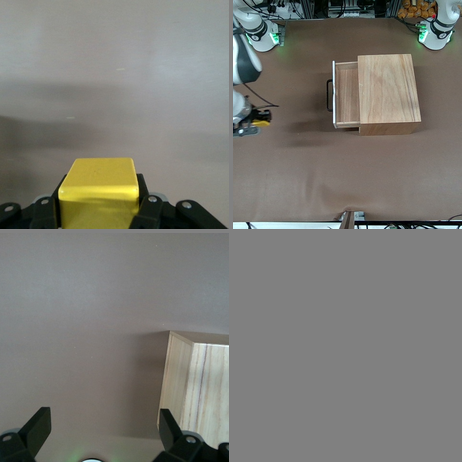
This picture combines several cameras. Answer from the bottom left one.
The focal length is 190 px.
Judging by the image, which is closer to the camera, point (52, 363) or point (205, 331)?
point (205, 331)

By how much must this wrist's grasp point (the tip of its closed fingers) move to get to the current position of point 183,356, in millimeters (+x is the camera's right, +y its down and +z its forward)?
(179, -41, 289)

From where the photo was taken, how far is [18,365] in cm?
64.7

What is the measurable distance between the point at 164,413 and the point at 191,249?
22.19 inches

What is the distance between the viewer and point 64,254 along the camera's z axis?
22.30 inches

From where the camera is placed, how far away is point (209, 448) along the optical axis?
0.108 metres

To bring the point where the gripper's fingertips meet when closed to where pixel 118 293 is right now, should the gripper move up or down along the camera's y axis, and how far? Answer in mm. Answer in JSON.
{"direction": "up", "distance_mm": 233}

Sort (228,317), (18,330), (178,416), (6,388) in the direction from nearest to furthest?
1. (178,416)
2. (228,317)
3. (18,330)
4. (6,388)

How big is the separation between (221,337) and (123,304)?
30.7 centimetres

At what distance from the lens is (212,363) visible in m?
0.399

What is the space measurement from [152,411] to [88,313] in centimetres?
40.9

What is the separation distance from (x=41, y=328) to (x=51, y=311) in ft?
0.222

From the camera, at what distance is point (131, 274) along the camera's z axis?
1.868 ft

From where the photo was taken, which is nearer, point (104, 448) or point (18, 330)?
point (18, 330)

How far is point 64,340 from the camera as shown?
621 millimetres

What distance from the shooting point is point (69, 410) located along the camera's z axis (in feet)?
2.209

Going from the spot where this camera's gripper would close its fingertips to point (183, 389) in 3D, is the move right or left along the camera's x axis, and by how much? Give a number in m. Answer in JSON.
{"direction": "right", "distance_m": 0.171}

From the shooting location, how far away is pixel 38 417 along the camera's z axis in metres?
0.131

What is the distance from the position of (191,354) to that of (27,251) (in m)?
0.560

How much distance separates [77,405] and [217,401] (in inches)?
18.00

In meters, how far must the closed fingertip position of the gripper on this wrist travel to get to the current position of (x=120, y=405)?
0.517

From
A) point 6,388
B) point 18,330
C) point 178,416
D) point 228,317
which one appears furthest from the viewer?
point 6,388

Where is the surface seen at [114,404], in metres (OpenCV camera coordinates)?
(0.001, 0.204, 0.660)

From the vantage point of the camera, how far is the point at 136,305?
0.588 meters

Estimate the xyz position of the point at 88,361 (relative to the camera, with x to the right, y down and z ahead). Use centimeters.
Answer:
(-8.9, 4.8, 63.2)

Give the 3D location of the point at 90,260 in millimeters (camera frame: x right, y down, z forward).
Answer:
(-74, -268, 566)

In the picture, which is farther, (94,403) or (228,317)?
(94,403)
